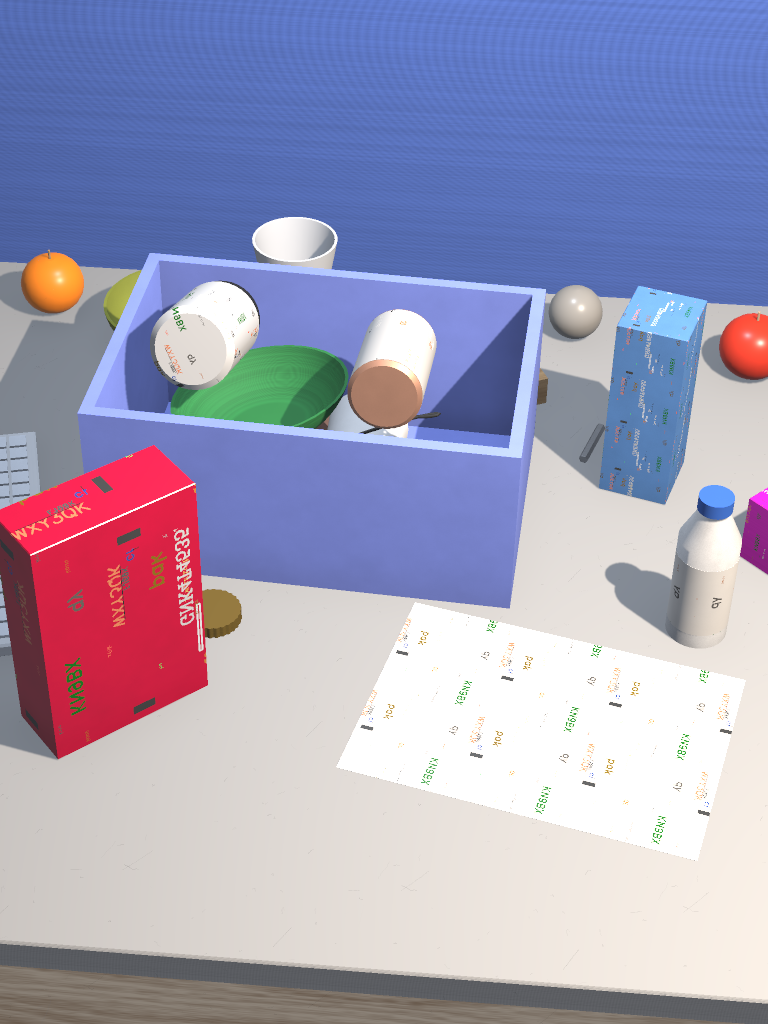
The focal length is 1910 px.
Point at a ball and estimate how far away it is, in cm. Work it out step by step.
Pixel: (575, 312)
Opposite edges: (576, 285), (576, 338)
Apparent size = 338 − 285 = 53 px
Real size ≈ 5.5 cm
Depth = focal length × real size / apparent size = 1910 × 5.5 / 53 = 198.2 cm
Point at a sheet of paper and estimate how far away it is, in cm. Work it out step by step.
Pixel: (549, 729)
Opposite edges: (377, 681), (721, 770)
Apparent size = √((721 − 377)² + (770 − 681)²) = 355 px
Real size ≈ 29.6 cm
Depth = focal length × real size / apparent size = 1910 × 29.6 / 355 = 159.3 cm
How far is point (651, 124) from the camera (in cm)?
225.9
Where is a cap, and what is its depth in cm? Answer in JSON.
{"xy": [220, 613], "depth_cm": 167.4}
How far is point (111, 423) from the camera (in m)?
1.633
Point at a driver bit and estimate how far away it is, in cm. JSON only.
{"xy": [592, 443], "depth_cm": 187.5}
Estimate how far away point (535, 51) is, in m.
2.212
